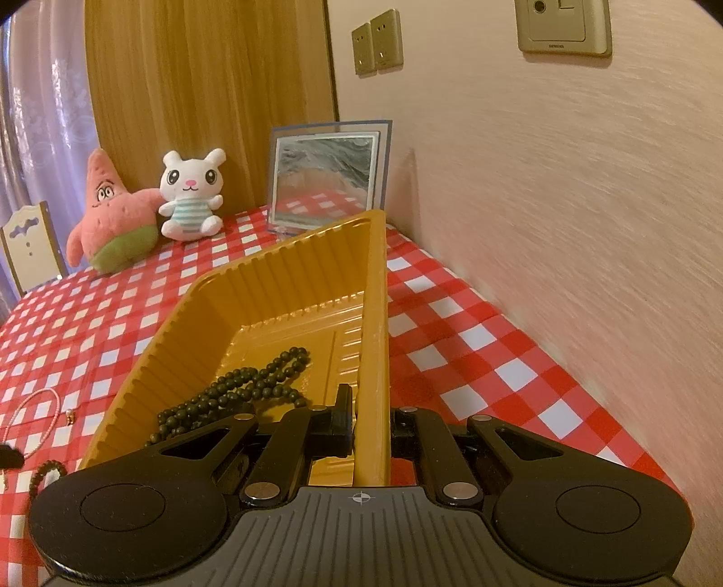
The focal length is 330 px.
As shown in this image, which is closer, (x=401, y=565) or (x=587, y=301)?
(x=401, y=565)

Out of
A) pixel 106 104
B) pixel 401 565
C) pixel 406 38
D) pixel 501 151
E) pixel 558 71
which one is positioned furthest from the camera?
pixel 106 104

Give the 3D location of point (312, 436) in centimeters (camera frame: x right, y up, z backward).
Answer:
(-1.3, -3.5, -8.8)

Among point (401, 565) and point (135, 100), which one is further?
point (135, 100)

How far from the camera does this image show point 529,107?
205 millimetres

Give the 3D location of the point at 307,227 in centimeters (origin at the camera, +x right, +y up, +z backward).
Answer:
(-7.8, 12.4, -48.3)

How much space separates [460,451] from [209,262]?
1.637ft

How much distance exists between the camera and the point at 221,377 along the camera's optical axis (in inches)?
8.92

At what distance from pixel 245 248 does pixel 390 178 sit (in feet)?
0.831

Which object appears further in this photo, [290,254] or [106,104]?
[106,104]

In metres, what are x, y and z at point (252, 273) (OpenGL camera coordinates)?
(-0.094, 0.033, -0.282)

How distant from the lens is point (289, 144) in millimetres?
458

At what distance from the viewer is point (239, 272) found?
279 millimetres

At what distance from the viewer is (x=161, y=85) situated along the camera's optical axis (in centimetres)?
45.7

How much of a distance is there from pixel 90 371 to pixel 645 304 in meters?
0.534

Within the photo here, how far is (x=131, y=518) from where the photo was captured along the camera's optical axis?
0.133 feet

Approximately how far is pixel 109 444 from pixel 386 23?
0.525m

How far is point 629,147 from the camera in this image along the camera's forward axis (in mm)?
138

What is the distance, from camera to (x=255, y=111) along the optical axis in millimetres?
563

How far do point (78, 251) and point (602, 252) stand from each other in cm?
75.4

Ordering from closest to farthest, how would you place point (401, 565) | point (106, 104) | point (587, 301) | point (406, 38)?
point (401, 565) < point (587, 301) < point (406, 38) < point (106, 104)

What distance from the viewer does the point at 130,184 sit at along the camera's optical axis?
20.89 inches

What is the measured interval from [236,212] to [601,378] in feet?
2.256
